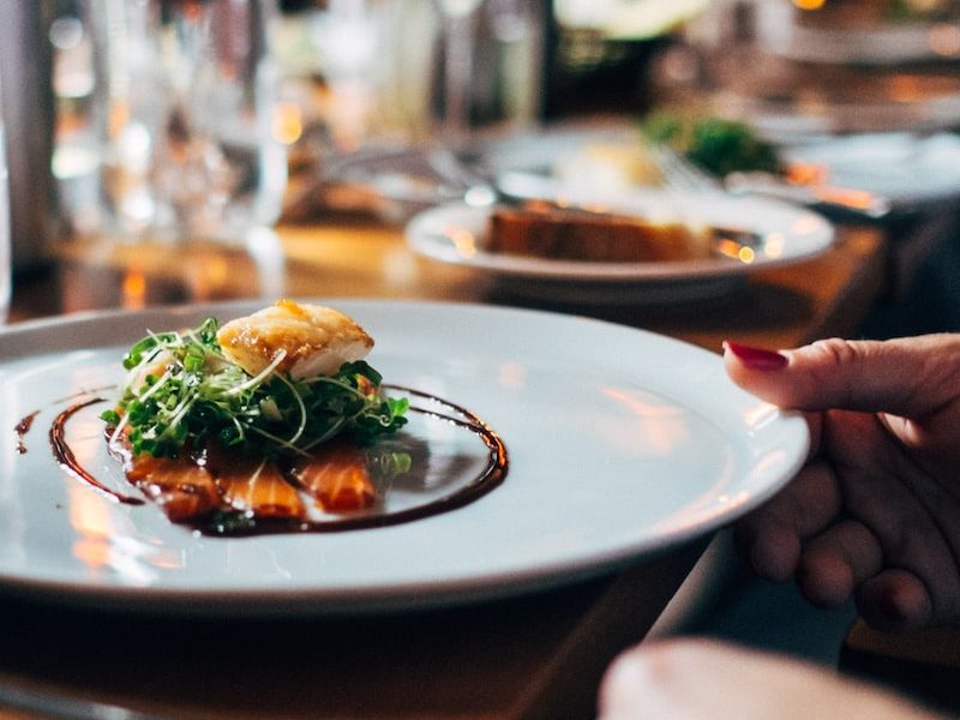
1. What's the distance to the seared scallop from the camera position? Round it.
around 23 in
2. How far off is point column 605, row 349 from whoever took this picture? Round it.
around 26 in
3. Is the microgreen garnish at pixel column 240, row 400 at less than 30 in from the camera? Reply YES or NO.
YES
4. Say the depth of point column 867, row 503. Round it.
around 26 in
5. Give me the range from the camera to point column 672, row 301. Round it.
around 32 in
